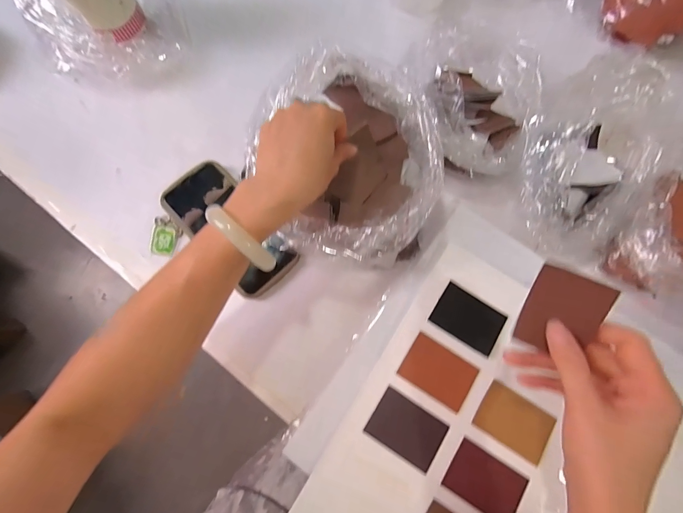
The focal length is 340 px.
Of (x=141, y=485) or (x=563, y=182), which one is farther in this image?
(x=141, y=485)

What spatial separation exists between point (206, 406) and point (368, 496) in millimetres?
904

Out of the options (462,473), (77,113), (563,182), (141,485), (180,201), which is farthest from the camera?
(141,485)

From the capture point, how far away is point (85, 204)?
41.5 cm

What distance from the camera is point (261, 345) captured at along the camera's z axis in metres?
0.361

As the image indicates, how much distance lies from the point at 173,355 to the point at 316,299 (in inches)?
5.96

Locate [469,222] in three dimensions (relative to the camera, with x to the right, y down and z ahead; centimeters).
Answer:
(13.7, -3.6, 36.2)

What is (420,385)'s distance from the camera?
1.068 feet

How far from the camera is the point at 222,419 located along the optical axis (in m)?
1.049

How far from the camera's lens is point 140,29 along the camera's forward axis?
45.9 centimetres

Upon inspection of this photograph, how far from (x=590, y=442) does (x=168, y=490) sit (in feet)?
3.840

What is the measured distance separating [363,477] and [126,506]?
1036 mm

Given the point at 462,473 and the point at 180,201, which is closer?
the point at 462,473

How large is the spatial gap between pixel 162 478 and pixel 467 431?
1053 millimetres

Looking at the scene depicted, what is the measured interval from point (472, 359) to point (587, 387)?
115mm

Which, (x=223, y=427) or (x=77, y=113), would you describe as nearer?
(x=77, y=113)

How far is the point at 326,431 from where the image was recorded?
31.1 centimetres

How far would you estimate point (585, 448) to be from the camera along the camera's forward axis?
0.215 meters

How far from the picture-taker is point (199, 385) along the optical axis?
105.2cm

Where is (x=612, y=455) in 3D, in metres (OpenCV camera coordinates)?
(0.165, 0.121, 0.207)

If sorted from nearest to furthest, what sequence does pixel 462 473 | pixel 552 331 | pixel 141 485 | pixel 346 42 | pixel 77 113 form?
pixel 552 331 → pixel 462 473 → pixel 77 113 → pixel 346 42 → pixel 141 485

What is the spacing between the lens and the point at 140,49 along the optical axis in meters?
0.411

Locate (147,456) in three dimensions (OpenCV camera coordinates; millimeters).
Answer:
(-572, 590, 1000)
